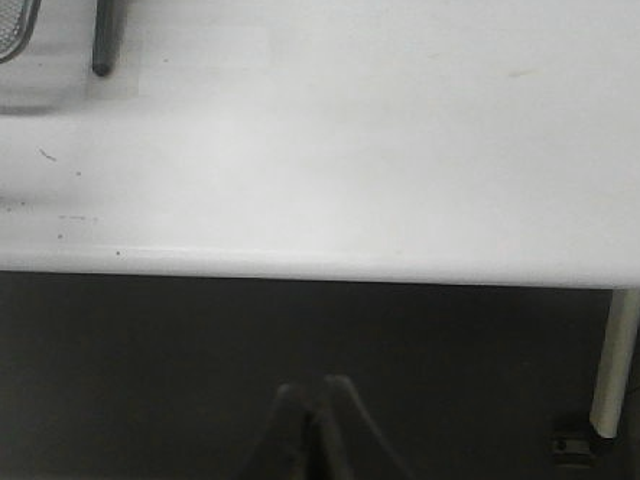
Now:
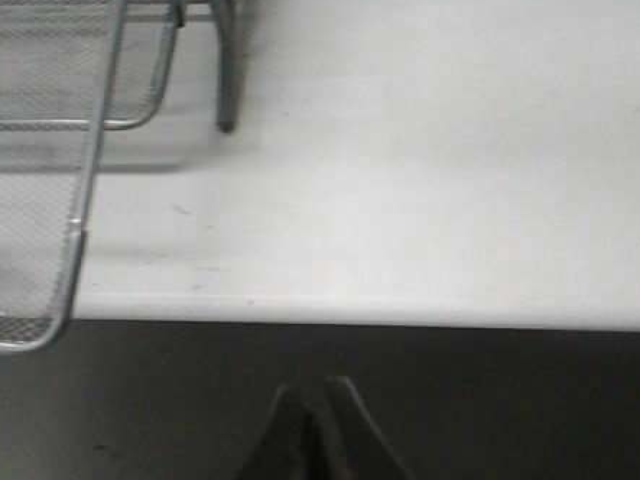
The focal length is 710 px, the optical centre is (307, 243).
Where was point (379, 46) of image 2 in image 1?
out of view
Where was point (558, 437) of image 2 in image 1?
[426, 400]
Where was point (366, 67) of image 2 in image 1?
[249, 19]
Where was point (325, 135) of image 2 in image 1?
[206, 85]
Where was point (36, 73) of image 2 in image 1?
out of view
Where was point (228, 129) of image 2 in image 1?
[104, 73]
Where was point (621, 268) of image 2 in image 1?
[485, 227]
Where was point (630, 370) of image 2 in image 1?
[493, 337]
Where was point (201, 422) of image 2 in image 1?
[73, 391]
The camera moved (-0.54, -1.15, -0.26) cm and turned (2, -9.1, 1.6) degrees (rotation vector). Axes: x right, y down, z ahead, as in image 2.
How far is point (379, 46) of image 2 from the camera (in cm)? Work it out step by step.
In image 1: out of view, so can't triangulate
Estimated depth: about 44.3 cm
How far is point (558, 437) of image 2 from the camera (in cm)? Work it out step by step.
In image 1: (426, 400)
Lens distortion: small
Without the rotation = (426, 400) rotated by (-2, 9.1, -1.6) degrees = (553, 428)
Shift in y = 428 - 437 = -9 px, too small to triangulate
Estimated depth: about 99.9 cm
